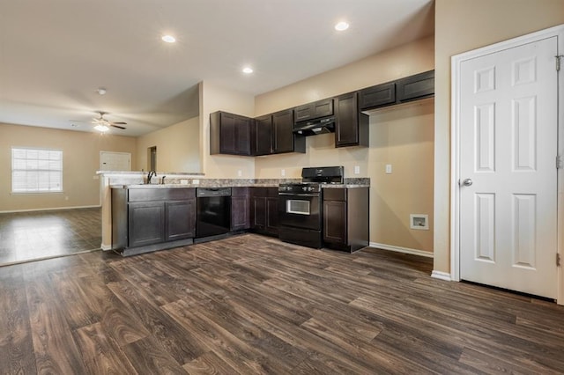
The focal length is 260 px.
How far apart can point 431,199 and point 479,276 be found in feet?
3.68

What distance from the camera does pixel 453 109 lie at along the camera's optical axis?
2.44 meters

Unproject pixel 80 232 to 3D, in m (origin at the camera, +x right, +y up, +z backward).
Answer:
(-3.79, -0.86, -4.82)

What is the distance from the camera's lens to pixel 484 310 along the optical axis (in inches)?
74.6

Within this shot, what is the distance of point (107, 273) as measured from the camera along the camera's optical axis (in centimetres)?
273

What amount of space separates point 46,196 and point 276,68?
8.94 meters

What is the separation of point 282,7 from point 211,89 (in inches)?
96.6

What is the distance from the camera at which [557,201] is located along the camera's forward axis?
1.99 m

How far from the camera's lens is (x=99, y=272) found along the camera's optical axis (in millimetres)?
2756

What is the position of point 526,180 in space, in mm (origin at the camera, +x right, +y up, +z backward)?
(2020, 62, -2115)

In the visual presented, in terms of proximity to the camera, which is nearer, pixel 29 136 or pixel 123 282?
pixel 123 282

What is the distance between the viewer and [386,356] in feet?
4.59

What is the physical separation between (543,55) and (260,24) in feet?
8.65

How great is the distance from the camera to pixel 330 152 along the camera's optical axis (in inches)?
165

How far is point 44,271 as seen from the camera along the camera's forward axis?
2.76 meters

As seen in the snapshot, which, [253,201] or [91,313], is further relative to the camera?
[253,201]

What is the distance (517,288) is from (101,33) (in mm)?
5099

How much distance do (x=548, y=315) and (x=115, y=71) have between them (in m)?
6.03

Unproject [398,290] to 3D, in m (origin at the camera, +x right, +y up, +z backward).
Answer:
(1.03, -0.91, -2.26)

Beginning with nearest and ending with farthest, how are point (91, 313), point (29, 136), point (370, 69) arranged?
point (91, 313) → point (370, 69) → point (29, 136)

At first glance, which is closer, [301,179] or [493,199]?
[493,199]

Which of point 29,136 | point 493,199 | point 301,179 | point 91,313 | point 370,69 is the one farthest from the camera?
point 29,136

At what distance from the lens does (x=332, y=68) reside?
4.09 metres
